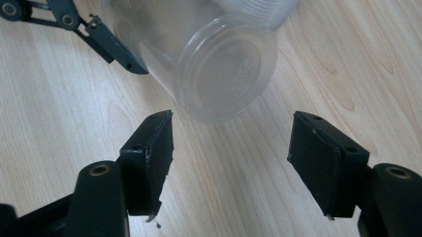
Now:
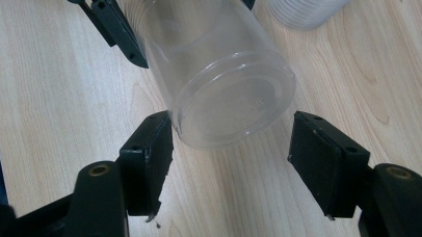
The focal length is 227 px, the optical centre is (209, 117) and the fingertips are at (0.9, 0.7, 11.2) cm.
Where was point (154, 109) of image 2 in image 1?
[131, 124]
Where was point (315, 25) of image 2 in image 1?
[275, 26]
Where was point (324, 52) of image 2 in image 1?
[286, 51]
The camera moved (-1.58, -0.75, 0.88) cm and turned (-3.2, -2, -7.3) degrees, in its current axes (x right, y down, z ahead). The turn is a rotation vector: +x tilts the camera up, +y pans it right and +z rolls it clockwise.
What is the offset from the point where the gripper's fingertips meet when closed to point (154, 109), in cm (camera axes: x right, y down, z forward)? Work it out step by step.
Same point in image 1: (131, 124)
Lens distortion: small
Corrected for the turn = (131, 124) rotated by (3.2, 2, 7.3) degrees = (140, 102)
Shift in x = 140 - 154 = -14 px
Pixels from centre = 140 - 209 = -69 px
Depth = (focal length · move right - pixels from centre · move ahead) / shift = (227 · (-1.58) - (-69) · 0.88) / (-14) = (-358.66 - (-60.72)) / (-14) = -297.94 / (-14) = 21.3 cm
Right of the camera = (x - centre x) · depth / focal length = (154 - 209) · 21.3 / 227 = -5.2 cm
Down from the camera = (y - centre y) · depth / focal length = (109 - 117) · 21.3 / 227 = -0.8 cm
Offset = (right, down, depth) - fingertips = (-5.2, -0.8, 21.3) - (0.9, 0.7, 11.2) = (-6.1, -1.5, 10.1) cm
Between the fingers? no
